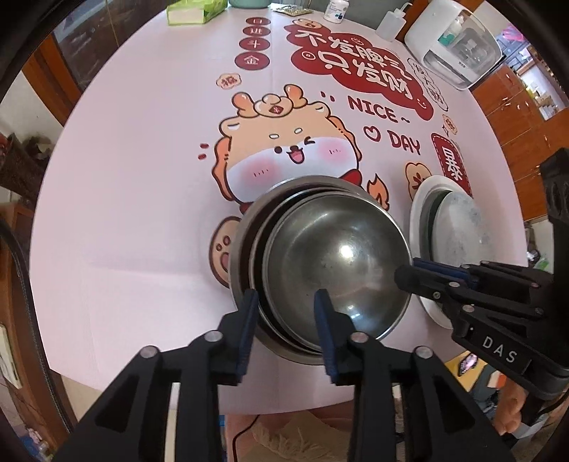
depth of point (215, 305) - 19.0 cm
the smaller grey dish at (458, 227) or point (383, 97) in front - the smaller grey dish at (458, 227)
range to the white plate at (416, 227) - 22.7 cm
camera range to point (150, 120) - 20.9 cm
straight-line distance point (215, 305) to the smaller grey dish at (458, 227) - 34.4 cm
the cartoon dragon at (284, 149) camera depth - 23.2 cm
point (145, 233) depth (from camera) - 18.8 cm
